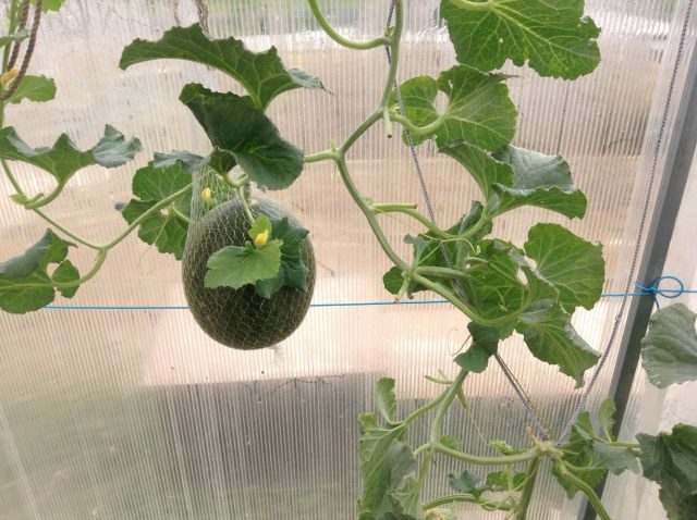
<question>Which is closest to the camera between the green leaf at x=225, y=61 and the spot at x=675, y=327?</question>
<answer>The green leaf at x=225, y=61.</answer>
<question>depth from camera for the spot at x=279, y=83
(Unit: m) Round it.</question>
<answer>0.84 m.</answer>
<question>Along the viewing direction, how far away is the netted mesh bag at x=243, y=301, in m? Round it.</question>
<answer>0.93 m.</answer>
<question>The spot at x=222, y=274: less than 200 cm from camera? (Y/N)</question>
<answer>Y.</answer>
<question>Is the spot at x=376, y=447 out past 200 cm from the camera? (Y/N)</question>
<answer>N.</answer>
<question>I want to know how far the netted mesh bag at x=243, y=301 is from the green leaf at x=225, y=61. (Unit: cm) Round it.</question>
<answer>27 cm.</answer>
